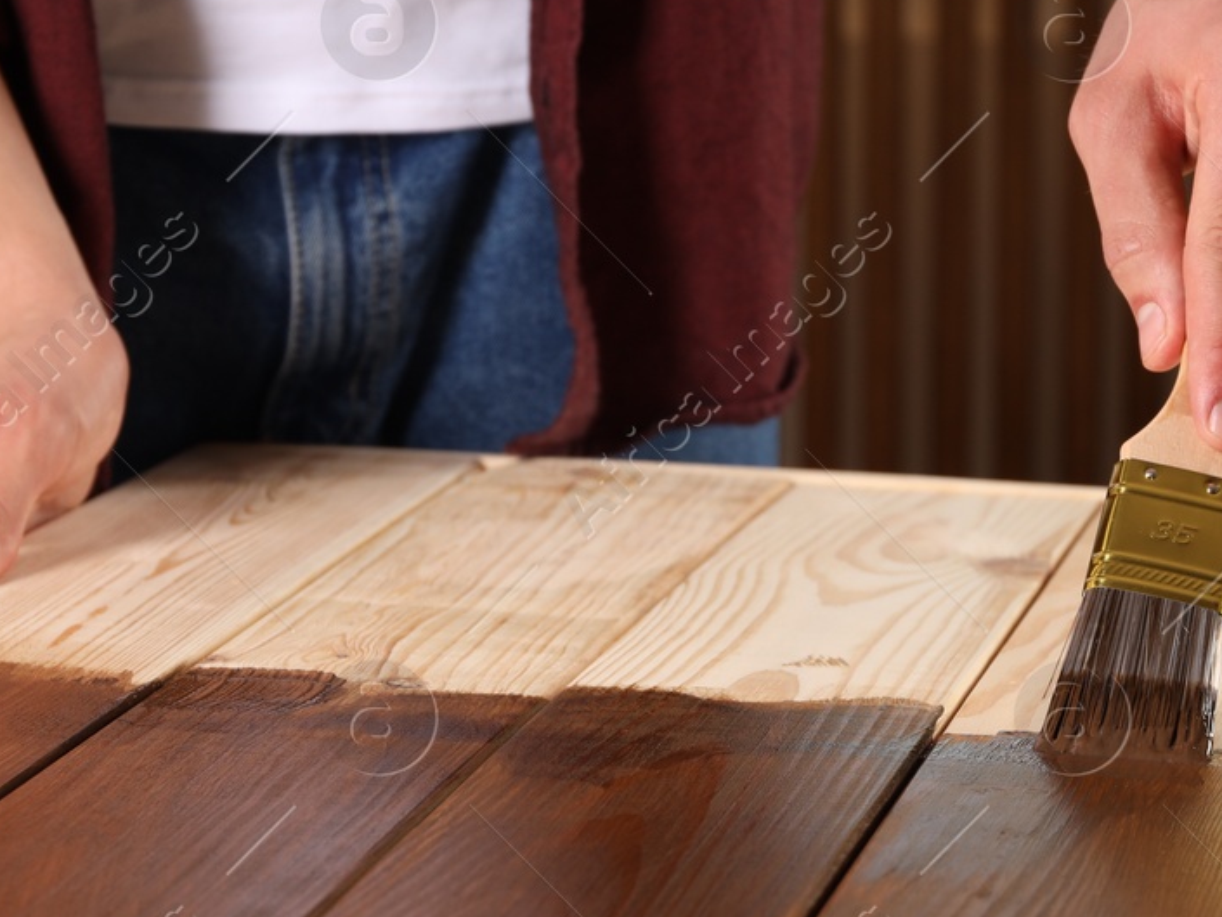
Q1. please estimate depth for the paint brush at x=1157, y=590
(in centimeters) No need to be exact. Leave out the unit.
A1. 107

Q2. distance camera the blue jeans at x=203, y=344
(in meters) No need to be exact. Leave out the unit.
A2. 1.32

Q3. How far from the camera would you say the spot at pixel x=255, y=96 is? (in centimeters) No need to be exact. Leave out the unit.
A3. 129

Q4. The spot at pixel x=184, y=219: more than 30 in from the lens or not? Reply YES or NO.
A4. YES

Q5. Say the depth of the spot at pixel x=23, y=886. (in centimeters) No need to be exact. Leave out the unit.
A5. 95

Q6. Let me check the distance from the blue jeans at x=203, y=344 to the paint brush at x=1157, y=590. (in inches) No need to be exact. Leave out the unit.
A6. 16

